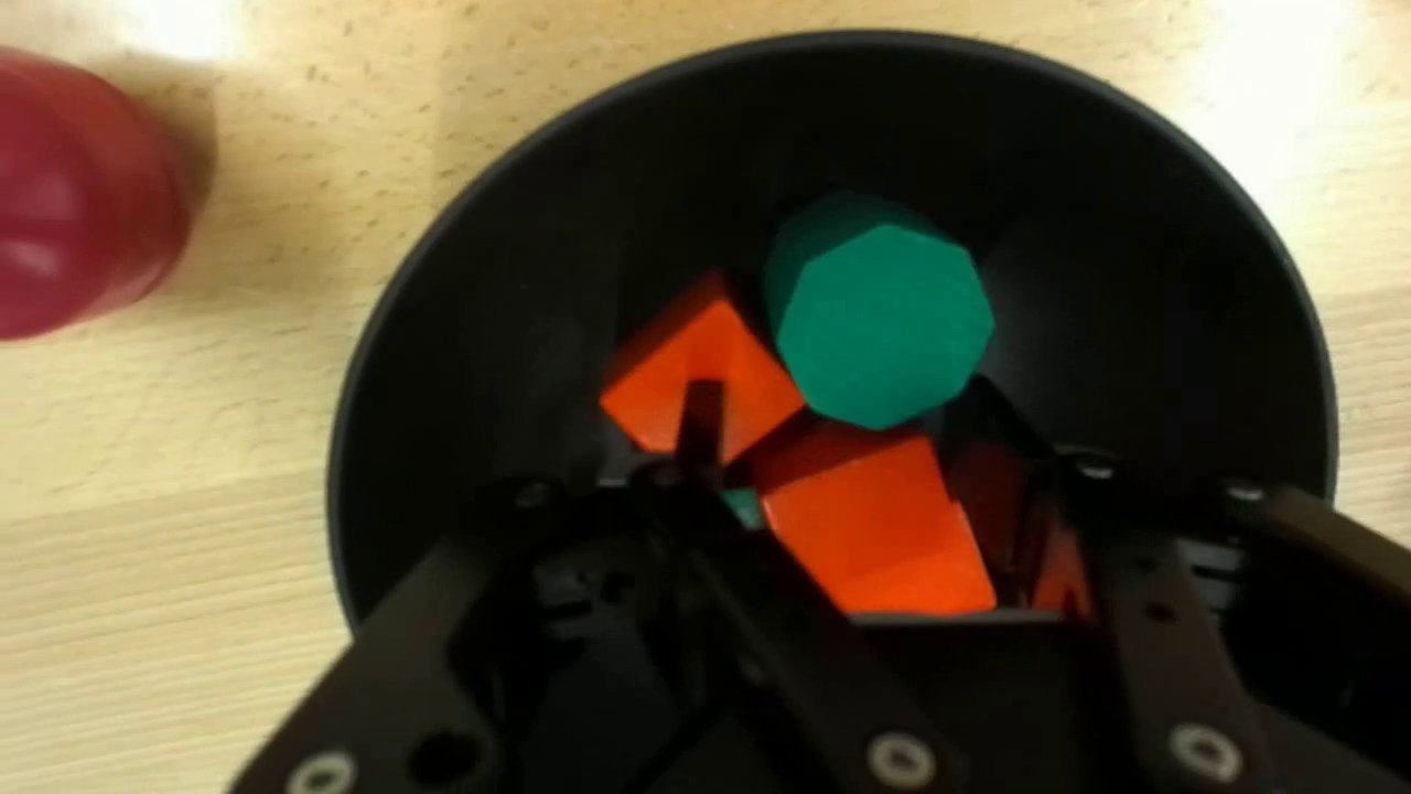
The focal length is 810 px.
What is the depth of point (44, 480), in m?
0.202
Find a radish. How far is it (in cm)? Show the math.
Pixel: (77, 210)
Edge pixels: (97, 76), (97, 314)
Size in pixels = 314 - 76 = 238 px
True size ~ 4.4 cm
Depth = focal length * true size / size in pixels = 810 * 4.4 / 238 = 15.0 cm
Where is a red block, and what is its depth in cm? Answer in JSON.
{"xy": [882, 540], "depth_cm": 15.8}
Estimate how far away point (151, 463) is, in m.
0.201
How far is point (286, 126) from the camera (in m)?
0.172
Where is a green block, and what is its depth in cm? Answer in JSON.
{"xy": [893, 332], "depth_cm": 14.0}
